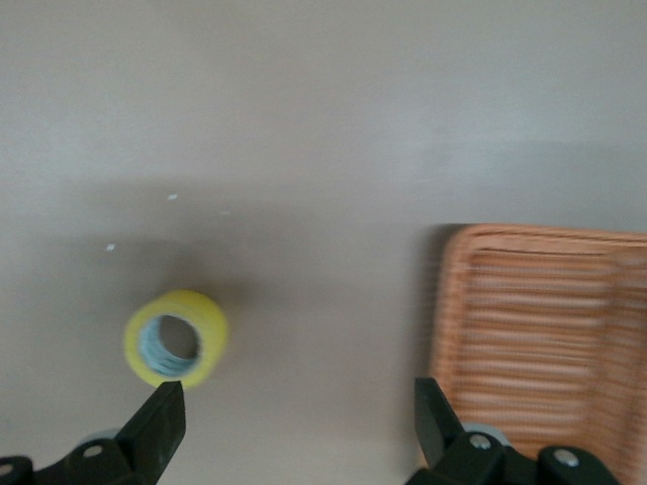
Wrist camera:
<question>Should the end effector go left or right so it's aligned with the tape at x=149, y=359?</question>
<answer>Should be left.</answer>
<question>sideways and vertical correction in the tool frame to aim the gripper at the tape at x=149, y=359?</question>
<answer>Move the gripper 18.9 cm to the left and 10.5 cm down.</answer>
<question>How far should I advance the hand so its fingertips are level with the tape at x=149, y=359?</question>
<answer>27.4 cm.</answer>
